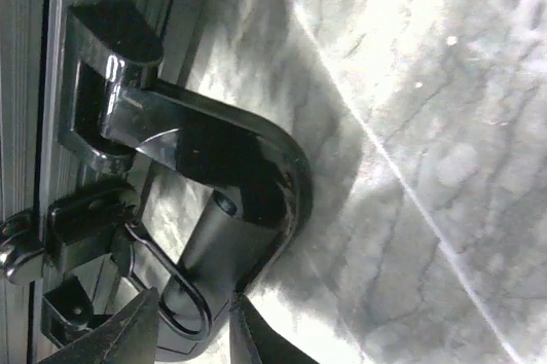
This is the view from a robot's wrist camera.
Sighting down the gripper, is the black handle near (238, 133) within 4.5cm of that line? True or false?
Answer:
false
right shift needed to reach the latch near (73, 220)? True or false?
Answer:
false
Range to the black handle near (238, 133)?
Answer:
about 10.4cm
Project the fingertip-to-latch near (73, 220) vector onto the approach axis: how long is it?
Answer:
about 1.6cm
